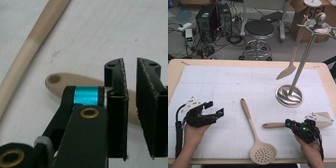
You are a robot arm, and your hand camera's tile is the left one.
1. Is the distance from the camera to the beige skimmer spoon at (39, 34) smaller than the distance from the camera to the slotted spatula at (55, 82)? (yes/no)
no
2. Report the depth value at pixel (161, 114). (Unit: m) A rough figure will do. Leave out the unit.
0.07
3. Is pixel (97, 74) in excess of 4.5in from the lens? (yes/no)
yes
